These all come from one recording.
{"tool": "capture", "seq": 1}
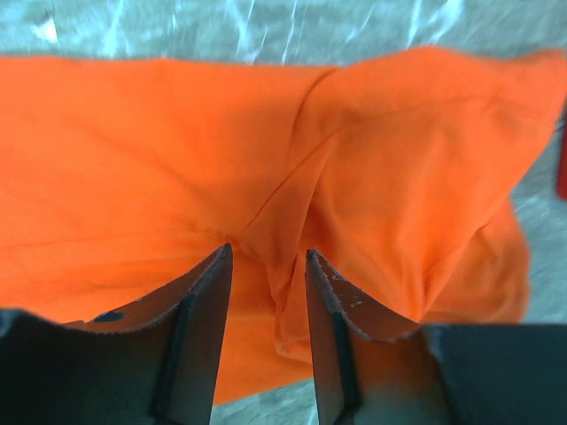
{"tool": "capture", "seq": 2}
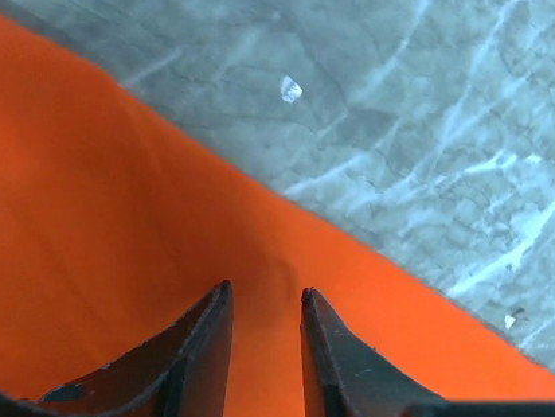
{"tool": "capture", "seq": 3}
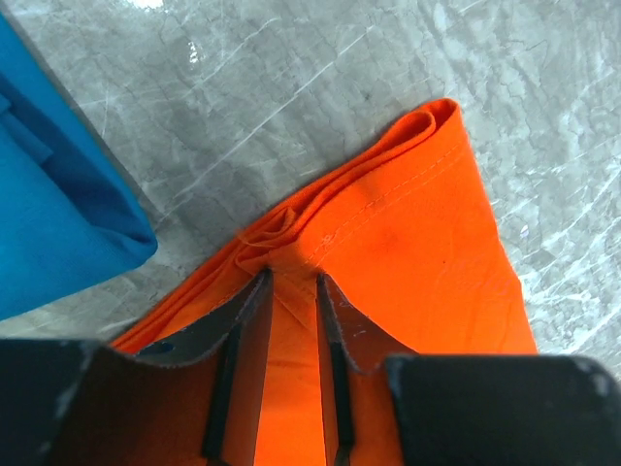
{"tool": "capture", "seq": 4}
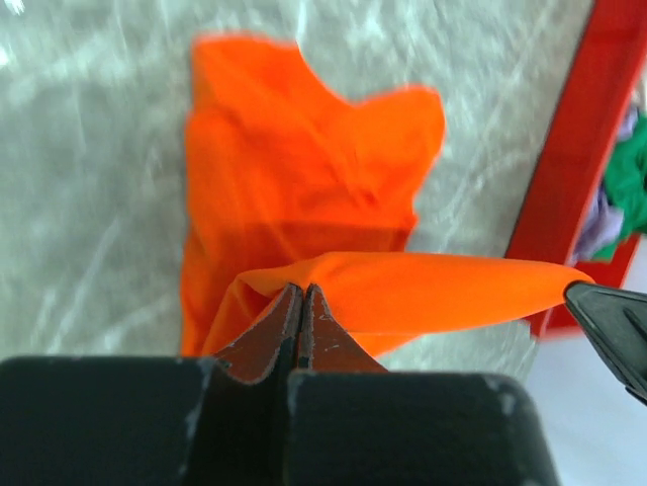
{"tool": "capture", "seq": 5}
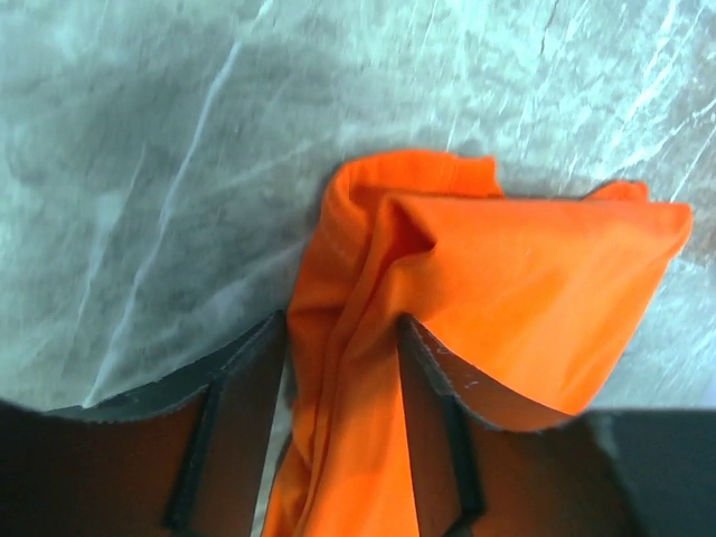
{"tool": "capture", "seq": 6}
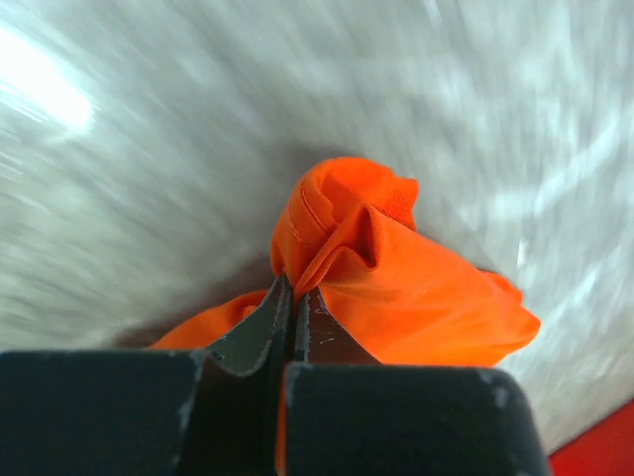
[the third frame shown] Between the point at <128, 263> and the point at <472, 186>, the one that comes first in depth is the point at <128, 263>.
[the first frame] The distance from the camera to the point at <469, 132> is 19.9 cm.
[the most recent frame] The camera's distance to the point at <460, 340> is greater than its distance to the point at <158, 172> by 9.1 cm.
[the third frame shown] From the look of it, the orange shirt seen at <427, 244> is 17.5 cm from the camera.
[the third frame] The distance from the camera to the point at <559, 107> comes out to 18.0 cm.
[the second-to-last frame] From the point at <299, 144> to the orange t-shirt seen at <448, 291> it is 6.8 cm.
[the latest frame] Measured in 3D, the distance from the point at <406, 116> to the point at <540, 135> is 8.8 cm.
